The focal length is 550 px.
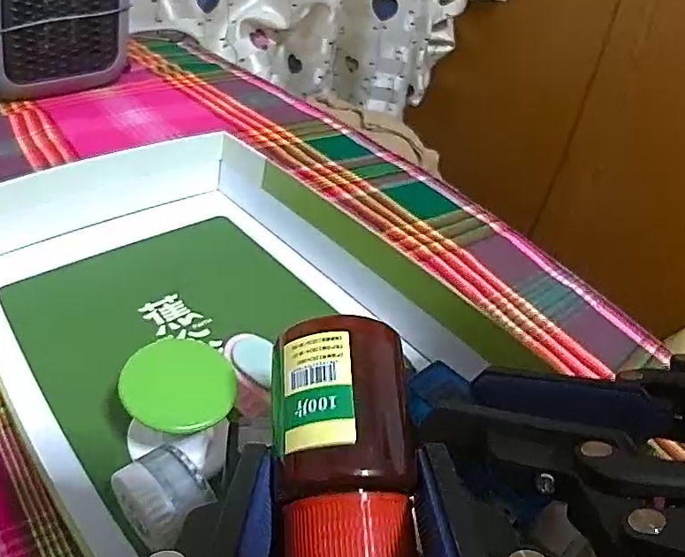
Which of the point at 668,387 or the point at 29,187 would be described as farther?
the point at 29,187

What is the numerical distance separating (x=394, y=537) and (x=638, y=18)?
89.6cm

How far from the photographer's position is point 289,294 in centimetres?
22.6

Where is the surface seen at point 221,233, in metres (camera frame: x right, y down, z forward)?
(-0.057, -0.021, 0.253)

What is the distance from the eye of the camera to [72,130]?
1.059 feet

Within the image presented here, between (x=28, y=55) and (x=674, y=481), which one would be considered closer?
(x=674, y=481)

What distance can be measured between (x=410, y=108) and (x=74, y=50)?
851mm

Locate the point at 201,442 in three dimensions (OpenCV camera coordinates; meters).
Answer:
(-0.038, 0.043, 0.136)

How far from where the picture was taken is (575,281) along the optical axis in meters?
0.28

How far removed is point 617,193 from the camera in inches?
32.75

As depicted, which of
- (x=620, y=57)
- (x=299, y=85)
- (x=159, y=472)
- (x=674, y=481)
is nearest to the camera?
(x=674, y=481)

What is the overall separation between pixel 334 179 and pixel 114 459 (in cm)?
21.5

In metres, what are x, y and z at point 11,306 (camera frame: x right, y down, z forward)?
(-0.131, 0.009, 0.186)

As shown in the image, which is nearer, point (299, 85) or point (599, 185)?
point (599, 185)

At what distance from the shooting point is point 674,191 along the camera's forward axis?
748mm

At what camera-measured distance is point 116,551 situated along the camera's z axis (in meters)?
0.13

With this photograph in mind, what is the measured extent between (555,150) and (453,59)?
0.27m

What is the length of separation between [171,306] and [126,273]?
0.03m

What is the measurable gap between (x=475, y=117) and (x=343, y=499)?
1.02 metres

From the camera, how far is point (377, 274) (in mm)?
218

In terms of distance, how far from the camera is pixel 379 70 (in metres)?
0.97

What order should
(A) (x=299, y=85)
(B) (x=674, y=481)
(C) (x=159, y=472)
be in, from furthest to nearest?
(A) (x=299, y=85)
(C) (x=159, y=472)
(B) (x=674, y=481)

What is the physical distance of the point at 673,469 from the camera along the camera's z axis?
0.288 feet
